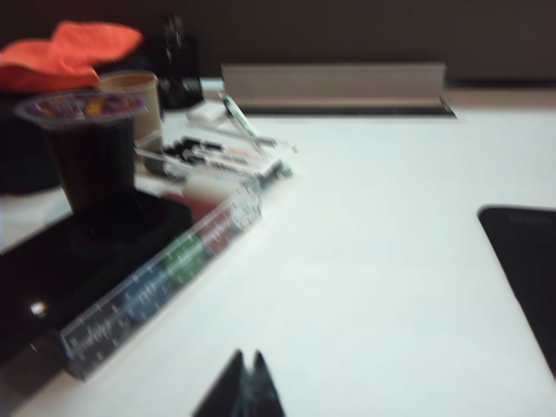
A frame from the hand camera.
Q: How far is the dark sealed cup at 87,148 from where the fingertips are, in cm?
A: Approx. 26.6 cm.
